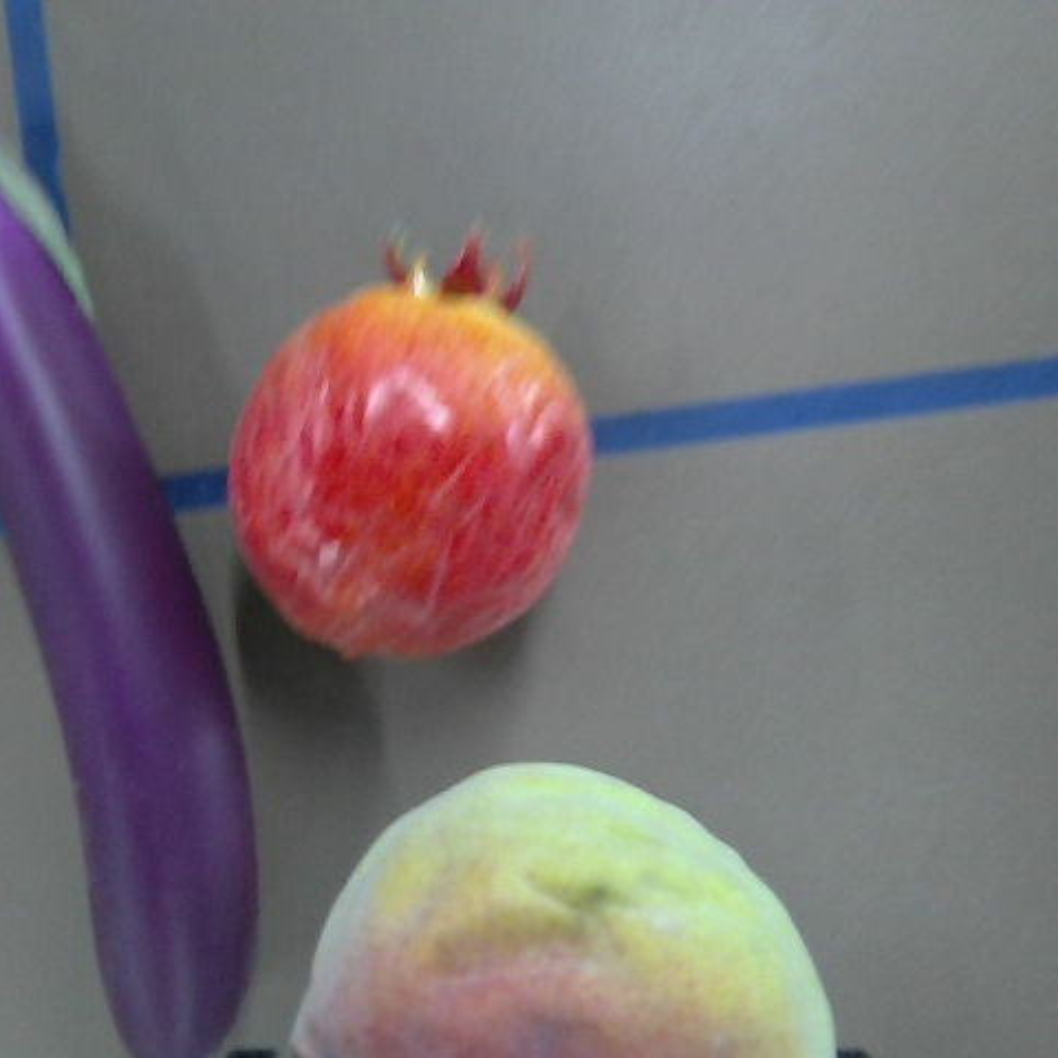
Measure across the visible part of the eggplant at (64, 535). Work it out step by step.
True size ≈ 3.9 cm
Opposite edges: (9, 552), (167, 505)
Size in pixels = √((167 - 9)² + (552 - 505)²) = 165 px
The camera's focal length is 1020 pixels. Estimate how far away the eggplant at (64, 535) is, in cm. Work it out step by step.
Depth = focal length × true size / size in pixels = 1020 × 3.9 / 165 = 24.1 cm
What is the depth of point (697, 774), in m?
0.25
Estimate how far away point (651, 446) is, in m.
0.25
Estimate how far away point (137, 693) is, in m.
0.22
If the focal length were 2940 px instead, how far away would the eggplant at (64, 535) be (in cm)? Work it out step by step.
Depth = focal length × true size / size in pixels = 2940 × 3.9 / 165 = 69.5 cm
